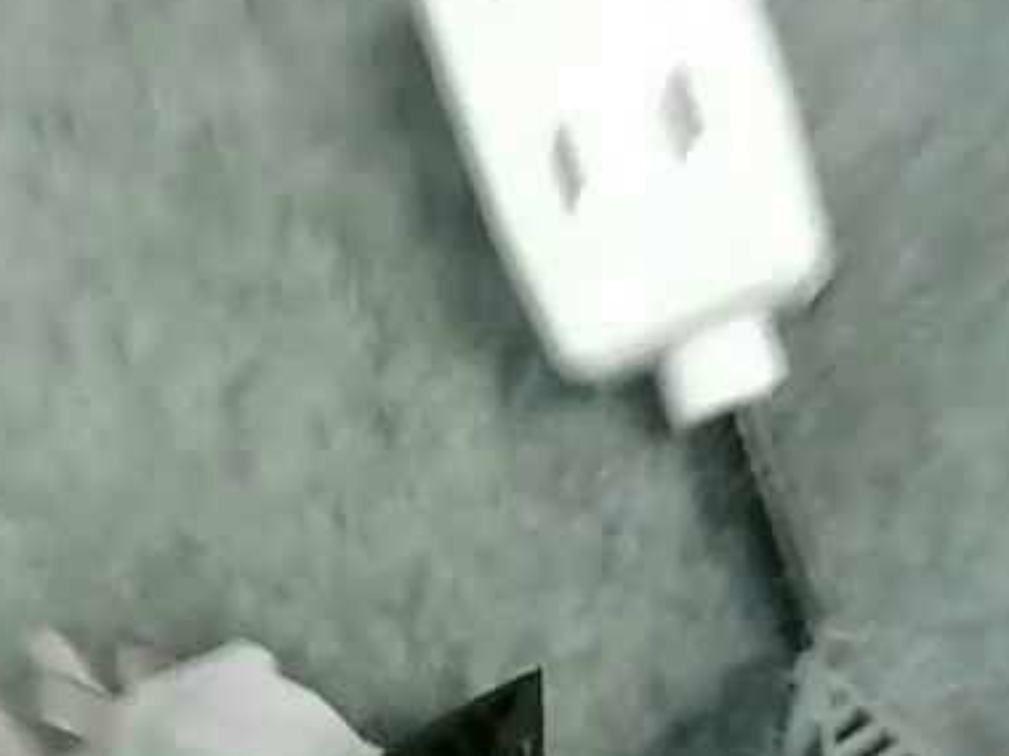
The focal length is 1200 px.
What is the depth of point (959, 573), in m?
0.124
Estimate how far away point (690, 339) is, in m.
0.119
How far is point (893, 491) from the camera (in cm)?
12.5
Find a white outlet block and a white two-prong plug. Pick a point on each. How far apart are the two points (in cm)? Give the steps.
White outlet block: pixel (608, 126), depth ≈ 11.5 cm
White two-prong plug: pixel (190, 728), depth ≈ 12.9 cm
Offset across the image ≈ 7.4 cm
Depth offset = 12.9 - 11.5 = 1.4 cm
Total distance = √(offset across the image² + depth offset²) = √(7.4² + 1.4²) = 7.5 cm
